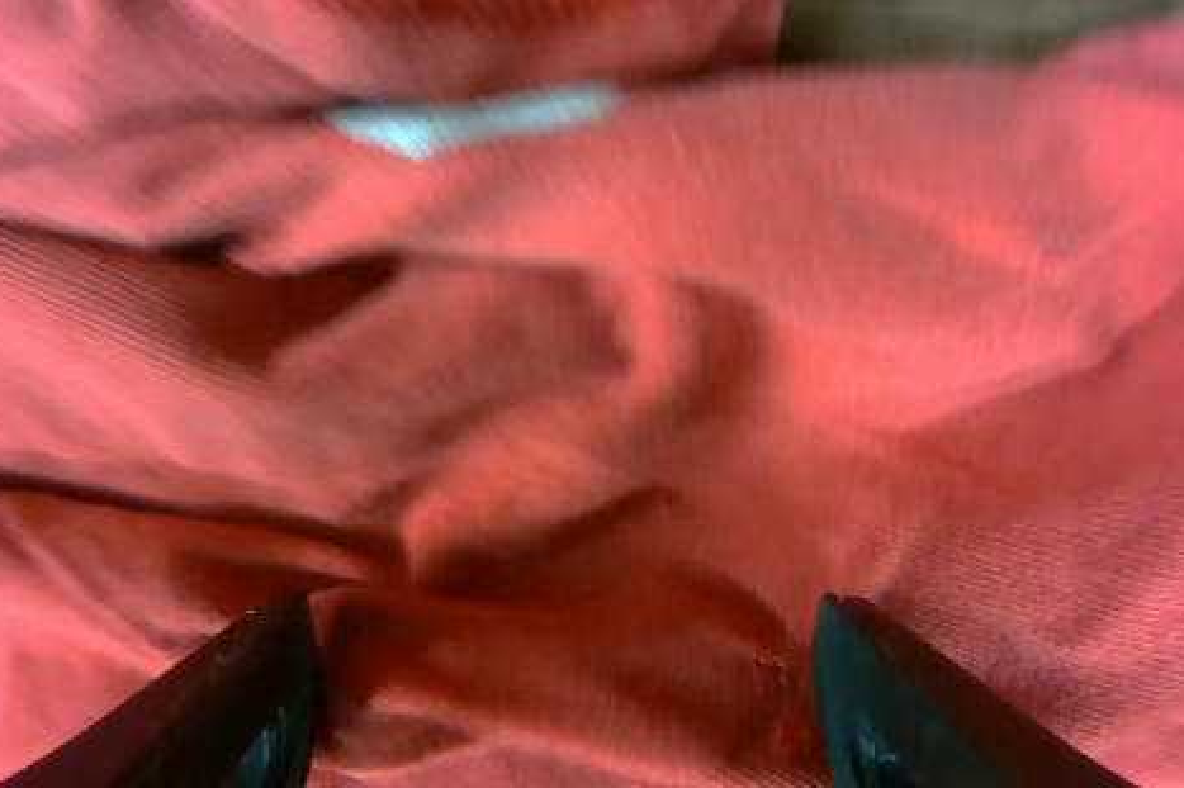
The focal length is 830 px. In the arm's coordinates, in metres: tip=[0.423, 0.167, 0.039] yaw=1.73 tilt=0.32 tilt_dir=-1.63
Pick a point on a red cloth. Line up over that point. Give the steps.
Red cloth: at (908, 335)
Where the gripper would land: (593, 605)
Error right in the picture ≈ 0.031 m
Error up in the picture ≈ 0.034 m
Picture right, in the arm's axes = (cos(yaw), sin(yaw)) = (cos(1.73), sin(1.73)) = (-0.159, 0.987)
Picture up, in the arm's axes = (-sin(yaw), cos(yaw)) = (-0.987, -0.159)
Move = error right × picture right + error up × picture up = 0.031 × (-0.159, 0.987) + 0.034 × (-0.987, -0.159) = (-0.038, 0.025) m
New position = tip + move = (0.423, 0.167) + (-0.038, 0.025) = (0.385, 0.192) m
Distance to move = √((-0.038)² + 0.025²) = 0.045 m
Lined up before the move (within 0.02 m)? 0.045 ≥ 0.02, so no
